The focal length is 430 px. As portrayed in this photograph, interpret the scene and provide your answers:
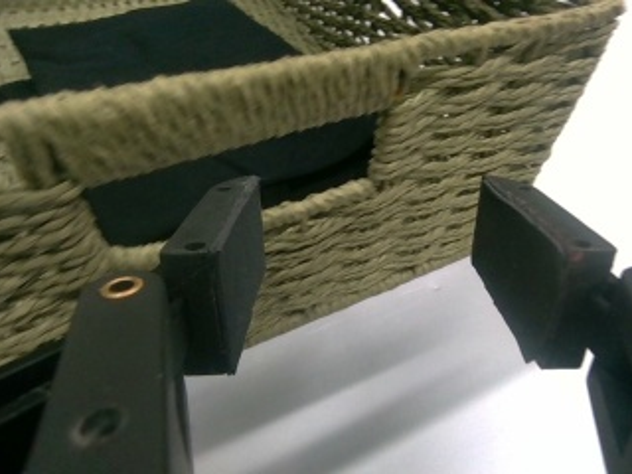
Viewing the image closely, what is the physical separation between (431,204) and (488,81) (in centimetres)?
5.1

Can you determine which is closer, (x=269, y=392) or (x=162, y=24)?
(x=269, y=392)

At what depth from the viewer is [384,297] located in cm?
19.4

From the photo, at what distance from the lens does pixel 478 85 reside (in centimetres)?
12.8

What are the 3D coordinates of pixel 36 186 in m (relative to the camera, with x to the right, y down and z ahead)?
(-0.056, -0.010, 0.090)

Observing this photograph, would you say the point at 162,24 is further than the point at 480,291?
Yes

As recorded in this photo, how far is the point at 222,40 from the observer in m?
0.28

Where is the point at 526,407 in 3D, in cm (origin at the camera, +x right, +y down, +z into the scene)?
(8.3, 6.8, 16.3)

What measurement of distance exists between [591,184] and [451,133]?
16.3 cm

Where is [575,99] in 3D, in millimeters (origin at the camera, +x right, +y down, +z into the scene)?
(99, -52, 155)

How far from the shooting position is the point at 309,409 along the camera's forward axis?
16.2cm

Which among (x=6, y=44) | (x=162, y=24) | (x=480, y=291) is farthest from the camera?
(x=6, y=44)

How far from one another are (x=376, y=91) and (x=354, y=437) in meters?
0.12

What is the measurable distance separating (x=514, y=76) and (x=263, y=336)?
0.434ft

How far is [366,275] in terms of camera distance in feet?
0.59

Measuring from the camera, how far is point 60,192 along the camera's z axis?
9.2cm

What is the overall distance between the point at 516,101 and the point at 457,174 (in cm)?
3.3

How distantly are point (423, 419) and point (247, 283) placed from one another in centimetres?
10.3

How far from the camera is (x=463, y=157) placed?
0.15 m

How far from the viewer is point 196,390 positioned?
0.544ft

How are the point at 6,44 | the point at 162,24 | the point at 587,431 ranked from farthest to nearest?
1. the point at 6,44
2. the point at 162,24
3. the point at 587,431

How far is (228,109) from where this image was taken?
95 millimetres

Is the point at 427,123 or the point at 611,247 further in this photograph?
the point at 427,123
